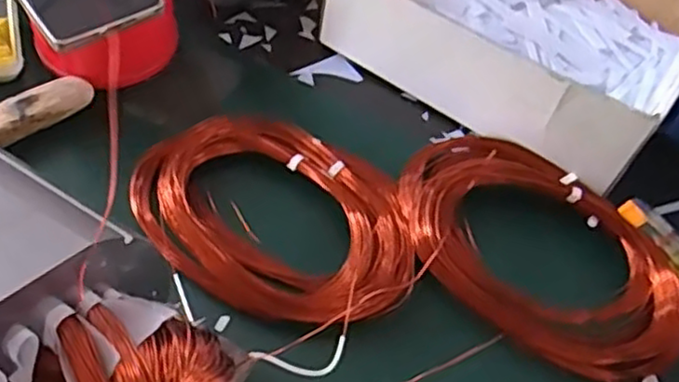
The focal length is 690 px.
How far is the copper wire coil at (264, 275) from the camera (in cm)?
42.7
